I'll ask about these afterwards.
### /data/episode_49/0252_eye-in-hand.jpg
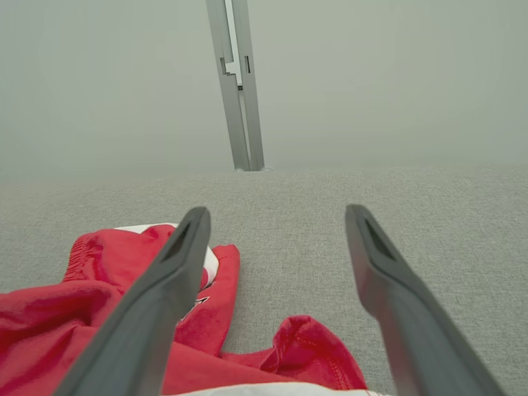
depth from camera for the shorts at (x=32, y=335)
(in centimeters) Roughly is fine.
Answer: Approximately 22cm.
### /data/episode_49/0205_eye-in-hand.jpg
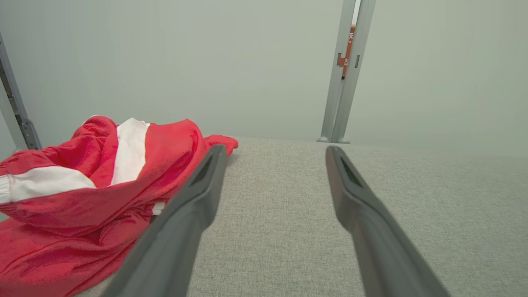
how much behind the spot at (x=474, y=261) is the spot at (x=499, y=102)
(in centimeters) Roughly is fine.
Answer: Approximately 46cm.
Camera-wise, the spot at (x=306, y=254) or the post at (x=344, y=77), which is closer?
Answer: The spot at (x=306, y=254).
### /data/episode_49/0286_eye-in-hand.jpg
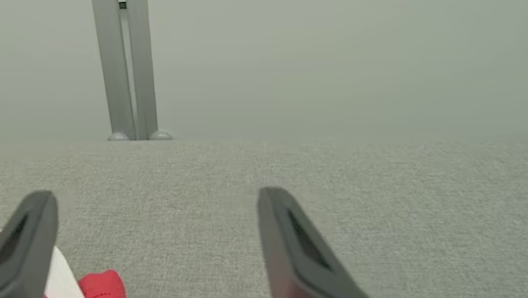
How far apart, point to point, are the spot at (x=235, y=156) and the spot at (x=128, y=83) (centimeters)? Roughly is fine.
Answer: Approximately 37cm.
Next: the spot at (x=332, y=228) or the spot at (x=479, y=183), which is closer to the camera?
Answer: The spot at (x=332, y=228).
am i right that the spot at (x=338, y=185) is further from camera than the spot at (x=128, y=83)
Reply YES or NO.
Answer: NO.
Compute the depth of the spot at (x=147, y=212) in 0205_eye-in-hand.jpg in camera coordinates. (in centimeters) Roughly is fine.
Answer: Approximately 25cm.
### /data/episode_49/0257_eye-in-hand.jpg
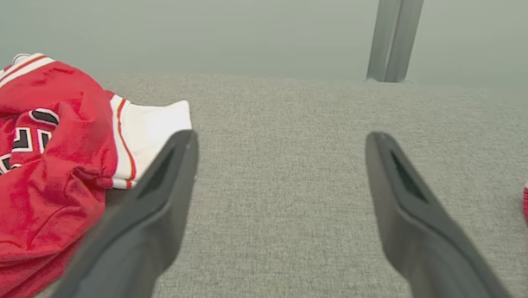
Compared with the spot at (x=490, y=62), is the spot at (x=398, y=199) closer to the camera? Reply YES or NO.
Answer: YES.
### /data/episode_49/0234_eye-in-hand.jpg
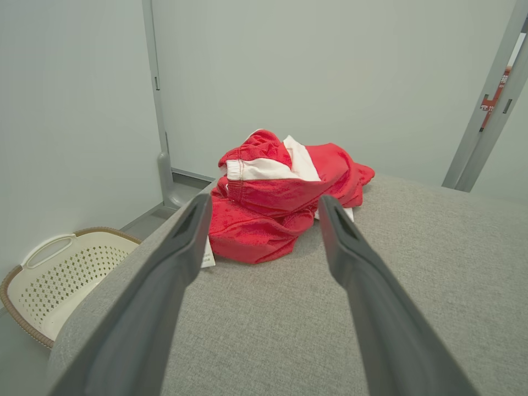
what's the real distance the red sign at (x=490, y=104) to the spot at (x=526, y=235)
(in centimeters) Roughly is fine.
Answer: Approximately 43cm.
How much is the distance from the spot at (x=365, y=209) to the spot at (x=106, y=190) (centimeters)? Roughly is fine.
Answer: Approximately 59cm.
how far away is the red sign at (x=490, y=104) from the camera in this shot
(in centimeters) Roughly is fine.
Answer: Approximately 63cm.
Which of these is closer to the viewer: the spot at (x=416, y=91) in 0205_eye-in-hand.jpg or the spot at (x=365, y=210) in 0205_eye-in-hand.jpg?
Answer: The spot at (x=365, y=210) in 0205_eye-in-hand.jpg.
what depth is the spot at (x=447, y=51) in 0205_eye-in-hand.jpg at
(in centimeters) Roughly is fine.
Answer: Approximately 66cm.
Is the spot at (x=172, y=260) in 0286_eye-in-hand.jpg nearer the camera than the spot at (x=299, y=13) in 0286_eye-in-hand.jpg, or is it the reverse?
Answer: The spot at (x=172, y=260) in 0286_eye-in-hand.jpg.
